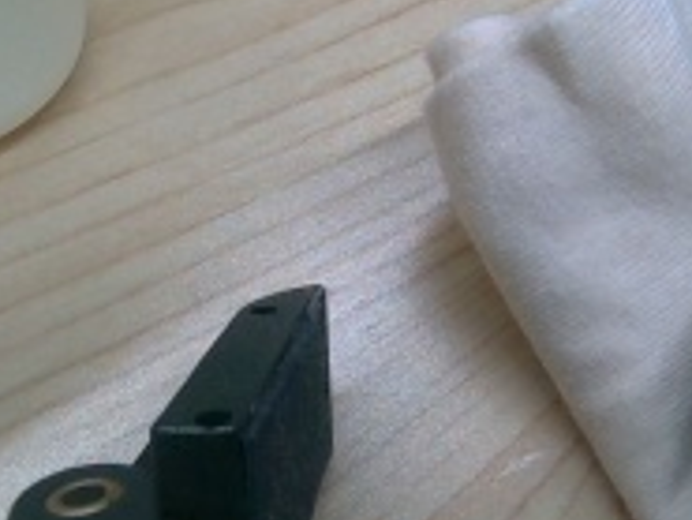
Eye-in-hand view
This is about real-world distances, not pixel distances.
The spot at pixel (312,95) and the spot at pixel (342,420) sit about 2.2 inches from each other.
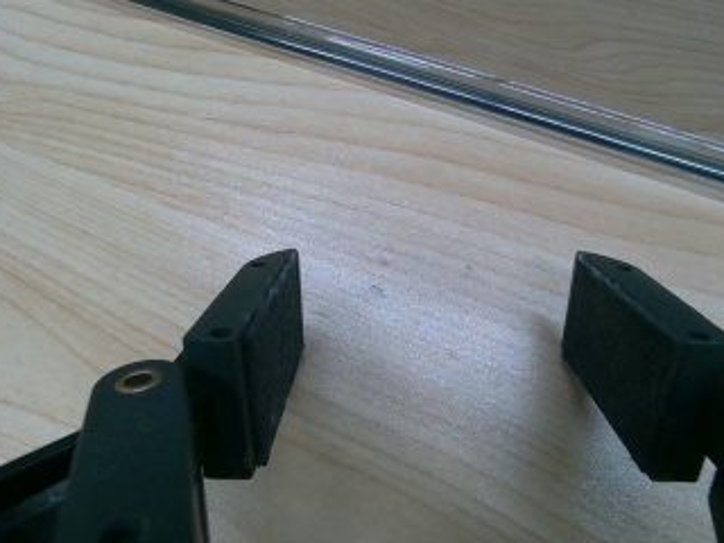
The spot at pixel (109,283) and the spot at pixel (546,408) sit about 4.0 inches from each other.
